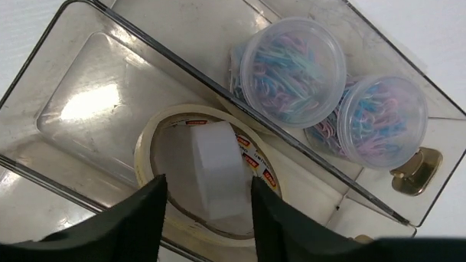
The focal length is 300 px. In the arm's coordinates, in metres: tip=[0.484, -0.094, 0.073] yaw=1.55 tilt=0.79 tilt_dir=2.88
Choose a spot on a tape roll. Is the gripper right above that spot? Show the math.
Tape roll: at (255, 154)
Going straight down, the gripper lands at: (192, 161)
Error right in the picture ≈ 0.041 m
Error up in the picture ≈ 0.006 m
Picture right, in the arm's axes = (cos(yaw), sin(yaw)) = (cos(1.55), sin(1.55)) = (0.021, 1.000)
Picture up, in the arm's axes = (-sin(yaw), cos(yaw)) = (-1.000, 0.021)
Move = error right × picture right + error up × picture up = 0.041 × (0.021, 1.000) + 0.006 × (-1.000, 0.021) = (-0.005, 0.041) m
Target = tip + move = (0.484, -0.094) + (-0.005, 0.041) = (0.479, -0.053) m
Length of the move = √((-0.005)² + 0.041²) = 0.041 m
Lined up (within 0.02 m)? 0.041 ≥ 0.02, so no
